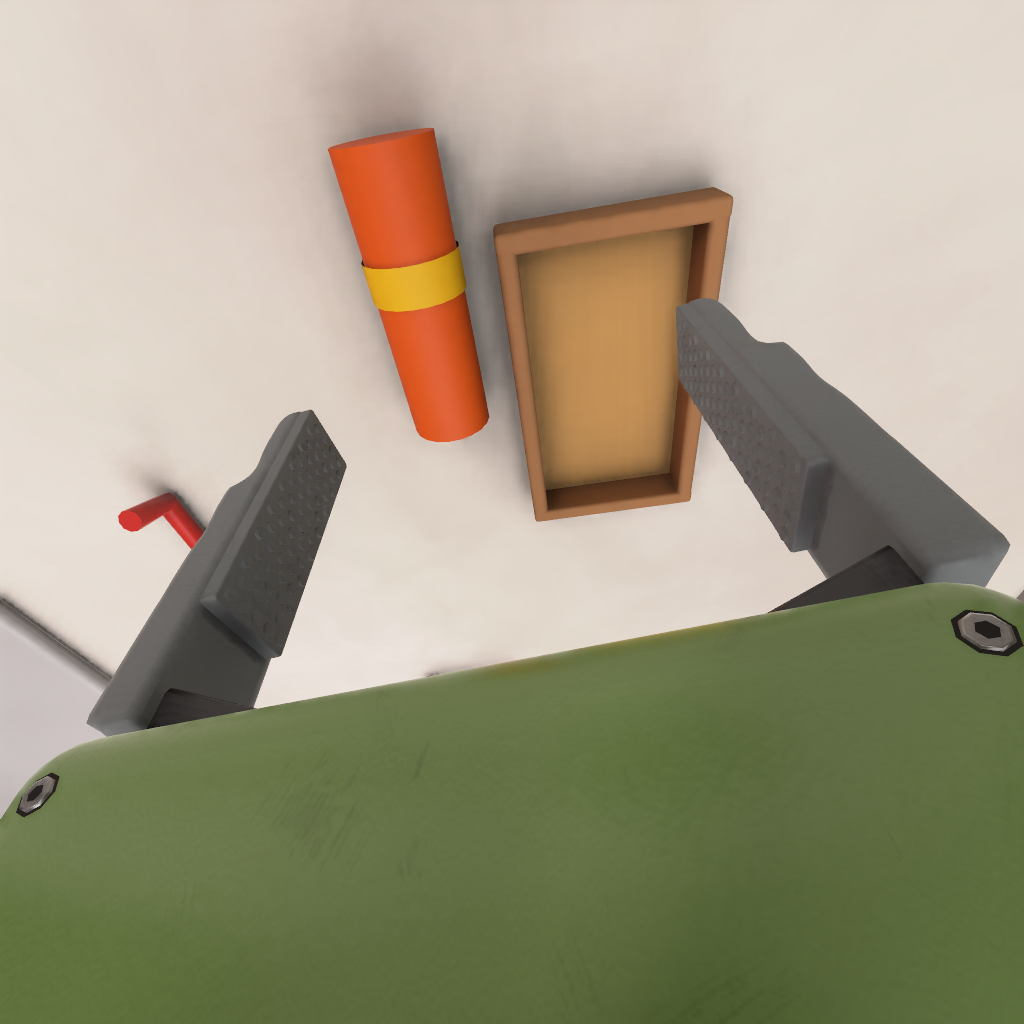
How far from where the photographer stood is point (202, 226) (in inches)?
7.56

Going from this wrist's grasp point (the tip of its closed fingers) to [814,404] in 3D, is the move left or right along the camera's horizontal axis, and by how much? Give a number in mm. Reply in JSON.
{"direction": "right", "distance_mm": 57}

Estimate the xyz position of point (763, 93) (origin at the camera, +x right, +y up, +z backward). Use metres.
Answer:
(0.090, 0.149, -0.173)

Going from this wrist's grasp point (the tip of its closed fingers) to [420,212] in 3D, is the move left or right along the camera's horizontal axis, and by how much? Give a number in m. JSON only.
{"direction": "left", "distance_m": 0.026}

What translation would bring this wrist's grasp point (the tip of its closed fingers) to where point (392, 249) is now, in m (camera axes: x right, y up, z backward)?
(-0.036, 0.057, -0.027)

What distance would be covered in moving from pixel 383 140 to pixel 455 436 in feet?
0.35

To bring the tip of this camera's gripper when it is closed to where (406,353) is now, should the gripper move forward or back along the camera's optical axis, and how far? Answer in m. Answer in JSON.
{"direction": "forward", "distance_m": 0.054}

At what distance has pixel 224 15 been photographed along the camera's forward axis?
15.4cm

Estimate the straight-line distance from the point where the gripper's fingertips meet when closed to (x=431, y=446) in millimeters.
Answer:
130

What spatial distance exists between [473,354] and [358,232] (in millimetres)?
61

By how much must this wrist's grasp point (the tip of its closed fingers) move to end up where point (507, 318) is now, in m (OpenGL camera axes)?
(0.003, 0.045, -0.058)

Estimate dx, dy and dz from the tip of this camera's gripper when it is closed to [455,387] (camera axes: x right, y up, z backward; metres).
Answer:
(-0.019, 0.019, -0.064)

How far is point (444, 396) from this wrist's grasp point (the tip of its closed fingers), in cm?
7.1

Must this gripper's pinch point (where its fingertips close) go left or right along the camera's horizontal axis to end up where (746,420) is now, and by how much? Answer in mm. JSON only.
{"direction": "right", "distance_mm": 52}

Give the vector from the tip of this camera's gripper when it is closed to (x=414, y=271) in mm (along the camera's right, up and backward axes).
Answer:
(-30, 51, -31)

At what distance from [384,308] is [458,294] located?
0.03 m

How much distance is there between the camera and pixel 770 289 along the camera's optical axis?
219mm

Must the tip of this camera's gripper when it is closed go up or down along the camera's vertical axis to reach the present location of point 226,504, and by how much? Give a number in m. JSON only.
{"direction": "down", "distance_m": 0.033}

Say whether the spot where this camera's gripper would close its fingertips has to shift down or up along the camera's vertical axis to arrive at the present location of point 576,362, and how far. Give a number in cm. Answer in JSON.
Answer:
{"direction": "up", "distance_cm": 3.8}

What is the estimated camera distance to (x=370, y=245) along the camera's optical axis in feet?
0.56
